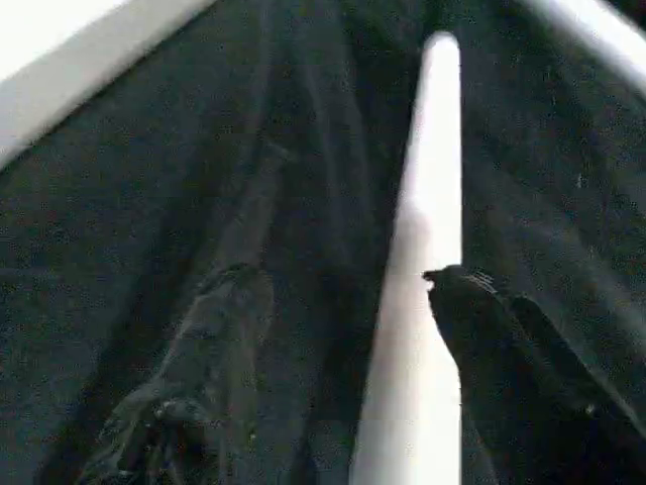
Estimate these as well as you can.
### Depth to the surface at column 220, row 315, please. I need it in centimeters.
7.6 centimeters

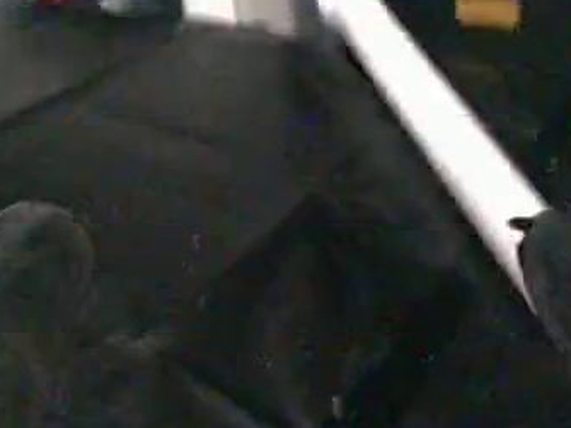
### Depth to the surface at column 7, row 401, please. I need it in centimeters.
7.0 centimeters

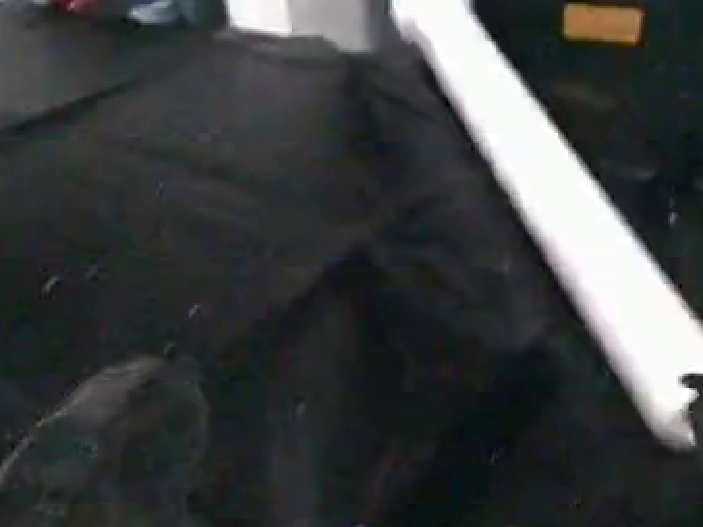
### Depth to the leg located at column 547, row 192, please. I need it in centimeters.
27.2 centimeters

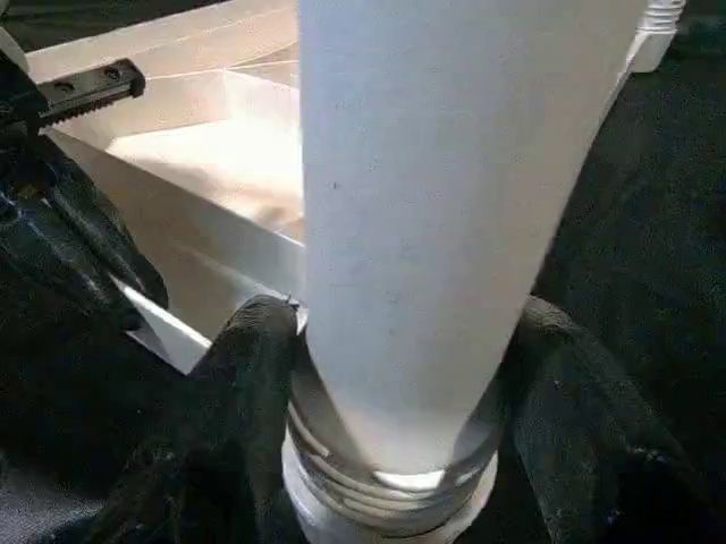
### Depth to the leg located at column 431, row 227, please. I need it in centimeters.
5.3 centimeters

